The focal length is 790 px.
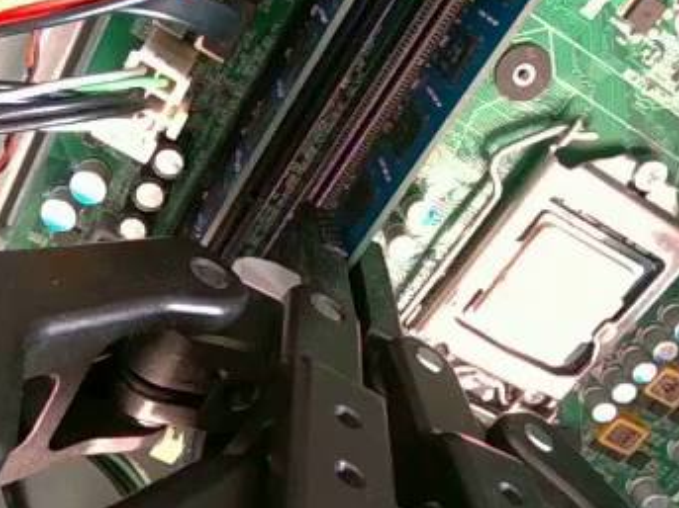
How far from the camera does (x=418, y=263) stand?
189mm

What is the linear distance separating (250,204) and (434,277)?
4.8cm

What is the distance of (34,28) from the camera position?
0.110 metres

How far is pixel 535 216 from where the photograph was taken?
0.182 metres

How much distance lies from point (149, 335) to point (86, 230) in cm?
7.5

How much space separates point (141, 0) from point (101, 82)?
2.0 cm

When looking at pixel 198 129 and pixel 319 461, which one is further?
pixel 198 129

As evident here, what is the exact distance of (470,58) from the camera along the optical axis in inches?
5.99

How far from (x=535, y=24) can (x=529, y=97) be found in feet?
0.049

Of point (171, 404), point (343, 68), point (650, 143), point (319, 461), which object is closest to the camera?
point (319, 461)

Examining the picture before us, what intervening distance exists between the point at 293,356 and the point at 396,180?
59mm

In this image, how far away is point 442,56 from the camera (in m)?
0.161

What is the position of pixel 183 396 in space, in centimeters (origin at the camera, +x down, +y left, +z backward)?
(2.2, 2.4, -11.7)

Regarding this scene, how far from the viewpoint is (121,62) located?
0.158 meters

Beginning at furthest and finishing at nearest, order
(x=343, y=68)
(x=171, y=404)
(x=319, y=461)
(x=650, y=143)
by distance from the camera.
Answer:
(x=650, y=143)
(x=343, y=68)
(x=171, y=404)
(x=319, y=461)

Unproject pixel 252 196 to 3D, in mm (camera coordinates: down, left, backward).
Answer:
(-12, 19, -170)

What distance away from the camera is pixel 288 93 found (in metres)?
0.149

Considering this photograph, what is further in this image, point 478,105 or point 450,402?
point 478,105

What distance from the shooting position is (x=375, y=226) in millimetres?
159

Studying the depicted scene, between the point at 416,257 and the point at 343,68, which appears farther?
the point at 416,257

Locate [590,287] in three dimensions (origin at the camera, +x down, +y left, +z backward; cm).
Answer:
(0.8, -5.9, -19.1)

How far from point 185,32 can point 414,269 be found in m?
0.076

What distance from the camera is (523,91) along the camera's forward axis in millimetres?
173
